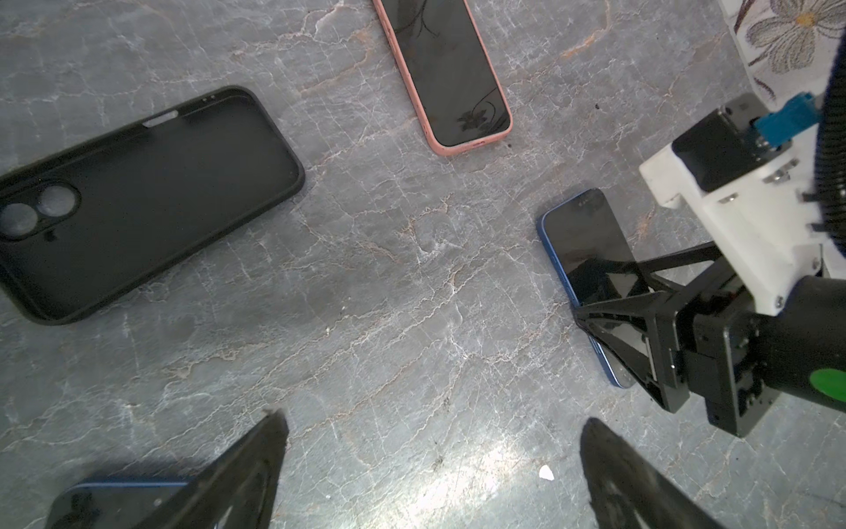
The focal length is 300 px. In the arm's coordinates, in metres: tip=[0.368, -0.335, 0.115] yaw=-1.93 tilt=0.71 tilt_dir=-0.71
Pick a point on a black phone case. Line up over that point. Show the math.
Black phone case: pixel (172, 180)
Going straight down, the gripper lands at: (384, 376)
Gap right in the picture ~ -0.128 m
Gap up in the picture ~ 0.110 m
Picture right, in the arm's axes = (cos(yaw), sin(yaw)) = (cos(-1.93), sin(-1.93)) = (-0.352, -0.936)
Picture up, in the arm's axes = (-sin(yaw), cos(yaw)) = (0.936, -0.352)
Move = gap right * picture right + gap up * picture up = -0.128 * (-0.352, -0.936) + 0.110 * (0.936, -0.352) = (0.148, 0.081) m
Goal = tip + move = (0.368, -0.335) + (0.148, 0.081) = (0.516, -0.254) m
Length of the move = sqrt(0.148**2 + 0.081**2) = 0.169 m
Lined up already (within 0.02 m)? 0.169 >= 0.02, so no
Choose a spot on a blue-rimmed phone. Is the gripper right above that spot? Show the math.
Blue-rimmed phone: pixel (580, 232)
Going straight down, the gripper lands at: (384, 376)
Gap right in the picture ~ 0.154 m
Gap up in the picture ~ 0.098 m
Picture right, in the arm's axes = (cos(yaw), sin(yaw)) = (cos(-1.93), sin(-1.93)) = (-0.352, -0.936)
Picture up, in the arm's axes = (-sin(yaw), cos(yaw)) = (0.936, -0.352)
Move = gap right * picture right + gap up * picture up = 0.154 * (-0.352, -0.936) + 0.098 * (0.936, -0.352) = (0.038, -0.179) m
Goal = tip + move = (0.368, -0.335) + (0.038, -0.179) = (0.406, -0.514) m
Length of the move = sqrt(0.038**2 + (-0.179)**2) = 0.183 m
Lined up (within 0.02 m)? 0.183 >= 0.02, so no
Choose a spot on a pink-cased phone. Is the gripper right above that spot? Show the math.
Pink-cased phone: pixel (462, 147)
Going straight down, the gripper lands at: (384, 376)
Gap right in the picture ~ 0.054 m
Gap up in the picture ~ 0.154 m
Picture right, in the arm's axes = (cos(yaw), sin(yaw)) = (cos(-1.93), sin(-1.93)) = (-0.352, -0.936)
Picture up, in the arm's axes = (-sin(yaw), cos(yaw)) = (0.936, -0.352)
Move = gap right * picture right + gap up * picture up = 0.054 * (-0.352, -0.936) + 0.154 * (0.936, -0.352) = (0.125, -0.105) m
Goal = tip + move = (0.368, -0.335) + (0.125, -0.105) = (0.493, -0.440) m
Length of the move = sqrt(0.125**2 + (-0.105)**2) = 0.163 m
Lined up (within 0.02 m)? 0.163 >= 0.02, so no
